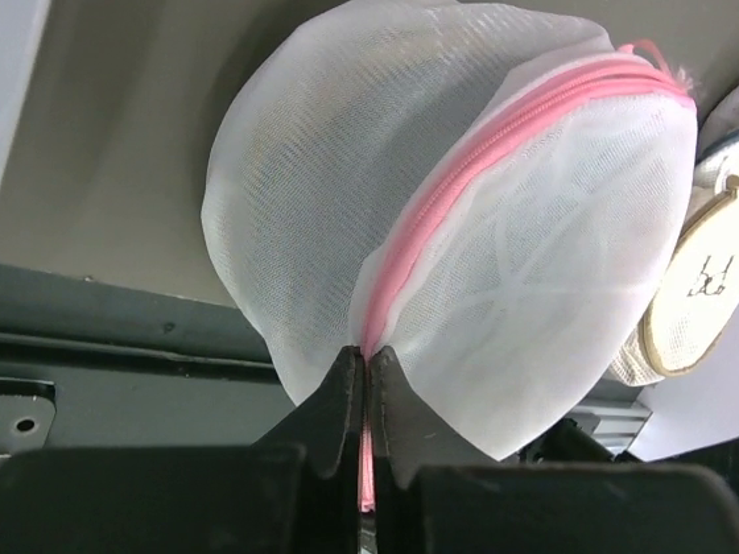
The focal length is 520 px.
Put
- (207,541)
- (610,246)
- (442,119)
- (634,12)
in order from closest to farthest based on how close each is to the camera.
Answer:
1. (207,541)
2. (442,119)
3. (610,246)
4. (634,12)

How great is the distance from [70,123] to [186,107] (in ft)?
0.136

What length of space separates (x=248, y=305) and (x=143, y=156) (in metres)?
0.072

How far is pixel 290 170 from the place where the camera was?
0.579 ft

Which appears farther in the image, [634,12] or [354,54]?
[634,12]

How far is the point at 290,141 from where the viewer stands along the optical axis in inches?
6.92

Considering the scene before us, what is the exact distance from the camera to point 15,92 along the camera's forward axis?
0.081 m

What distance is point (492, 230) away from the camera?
176 millimetres

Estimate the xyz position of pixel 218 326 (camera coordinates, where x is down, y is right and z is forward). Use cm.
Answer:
(2.6, -7.9, 26.7)

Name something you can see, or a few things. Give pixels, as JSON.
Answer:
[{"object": "pink zipper band", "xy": [463, 172]}]

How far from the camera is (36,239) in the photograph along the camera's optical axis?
0.191 meters

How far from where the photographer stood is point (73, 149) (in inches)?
7.26

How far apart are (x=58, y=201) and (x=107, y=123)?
1.35 inches

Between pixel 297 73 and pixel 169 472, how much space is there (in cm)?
16.8

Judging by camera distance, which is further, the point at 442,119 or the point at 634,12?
the point at 634,12

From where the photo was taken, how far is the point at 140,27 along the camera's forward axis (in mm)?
179

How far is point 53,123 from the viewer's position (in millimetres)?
177

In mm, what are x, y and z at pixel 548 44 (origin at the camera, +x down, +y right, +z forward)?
(-78, 60, 173)
